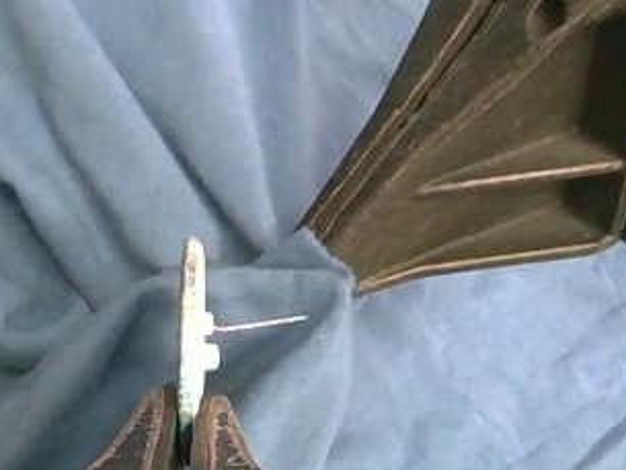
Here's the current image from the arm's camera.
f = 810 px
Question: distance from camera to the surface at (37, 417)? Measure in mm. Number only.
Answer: 181

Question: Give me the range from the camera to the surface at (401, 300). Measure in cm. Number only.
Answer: 30.8

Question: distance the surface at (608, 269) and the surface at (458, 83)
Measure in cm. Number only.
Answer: 27.6

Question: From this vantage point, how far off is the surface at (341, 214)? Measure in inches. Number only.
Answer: 7.4

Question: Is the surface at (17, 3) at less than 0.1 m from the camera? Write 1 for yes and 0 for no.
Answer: 0

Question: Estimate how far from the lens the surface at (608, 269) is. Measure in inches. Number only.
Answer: 16.6

